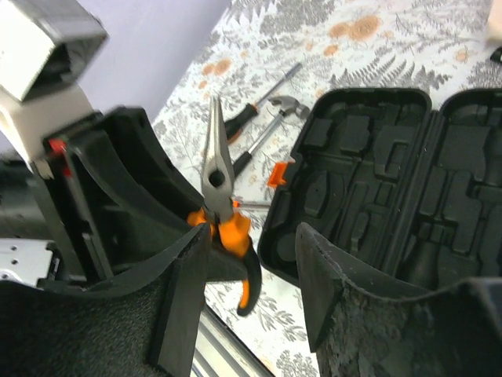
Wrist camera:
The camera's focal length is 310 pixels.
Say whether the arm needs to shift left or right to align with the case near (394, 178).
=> Right, no doubt.
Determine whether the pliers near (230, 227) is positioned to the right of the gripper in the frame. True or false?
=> false
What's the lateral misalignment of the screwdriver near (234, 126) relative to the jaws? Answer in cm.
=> Looks like 3.2 centimetres left.
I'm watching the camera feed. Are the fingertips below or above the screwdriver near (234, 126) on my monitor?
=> In the photo, the fingertips are below the screwdriver near (234, 126).
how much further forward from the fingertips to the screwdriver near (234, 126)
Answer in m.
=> That'd be 0.319 metres.
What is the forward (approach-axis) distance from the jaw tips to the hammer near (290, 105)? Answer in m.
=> Close to 0.309 metres.
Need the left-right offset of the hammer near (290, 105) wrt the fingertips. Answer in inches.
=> About 2.1 inches right, I think.
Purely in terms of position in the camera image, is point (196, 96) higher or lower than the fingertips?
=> Point (196, 96) is higher in the camera image.
